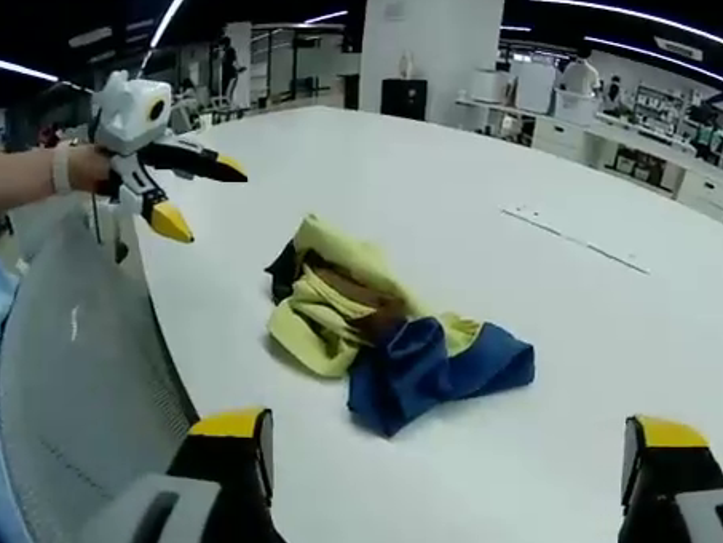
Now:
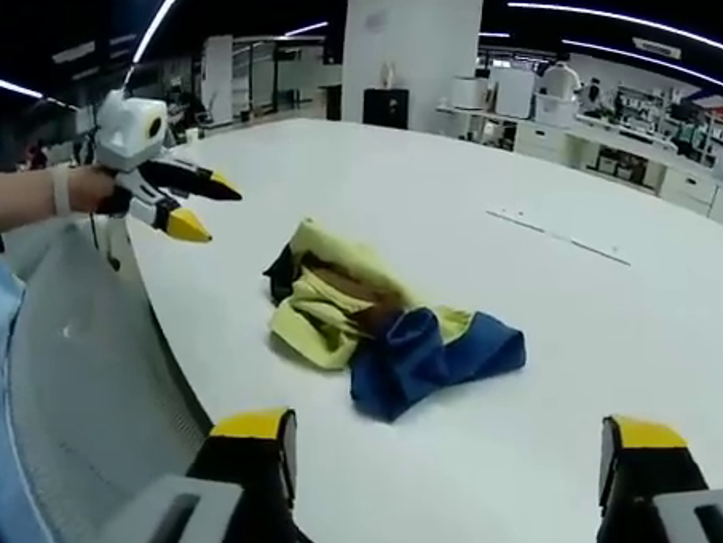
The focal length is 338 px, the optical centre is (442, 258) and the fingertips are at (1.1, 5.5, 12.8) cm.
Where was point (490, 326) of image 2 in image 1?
[499, 339]
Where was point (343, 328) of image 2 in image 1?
[343, 334]
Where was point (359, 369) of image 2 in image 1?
[359, 379]
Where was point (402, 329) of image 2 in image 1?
[405, 339]
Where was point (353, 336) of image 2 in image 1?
[353, 343]
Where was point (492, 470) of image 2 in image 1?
[492, 493]
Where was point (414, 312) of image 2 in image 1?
[419, 321]
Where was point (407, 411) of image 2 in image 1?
[406, 426]
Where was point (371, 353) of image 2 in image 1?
[371, 363]
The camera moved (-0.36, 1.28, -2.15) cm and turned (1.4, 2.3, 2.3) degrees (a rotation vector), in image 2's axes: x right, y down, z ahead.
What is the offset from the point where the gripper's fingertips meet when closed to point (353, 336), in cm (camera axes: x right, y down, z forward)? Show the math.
Match in image 1: (353, 343)
Lens distortion: small
Corrected for the turn = (353, 343) rotated by (-1.4, -2.3, -2.3) degrees = (341, 357)
Parallax in y = 357 - 336 = 21 px
Pixels from centre = 357 - 258 = 99 px
Depth = (focal length · move down - pixels from centre · move ahead) / parallax = (338 · 1.28 - 99 · (-2.15)) / 21 = (432.64 - (-212.85)) / 21 = 645.49 / 21 = 30.7 cm
Right of the camera ≈ -8.5 cm
Down from the camera ≈ 7.4 cm
From the fingertips = (right, down, depth) - fingertips = (-8.5, 7.4, 30.7) - (1.1, 5.5, 12.8) = (-9.6, 1.9, 17.9) cm
If I closed now, would that point be between the fingertips? no
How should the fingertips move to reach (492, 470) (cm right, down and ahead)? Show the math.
Match in image 1: (492, 493)
Lens distortion: too large to triangulate
Estimated depth ≈ 21.8 cm
Right of the camera ≈ 3.8 cm
Down from the camera ≈ 16.0 cm
From the fingertips = (right, down, depth) - fingertips = (3.8, 16.0, 21.8) - (1.1, 5.5, 12.8) = (2.7, 10.5, 9.0) cm
If I closed now, would that point be between the fingertips? no
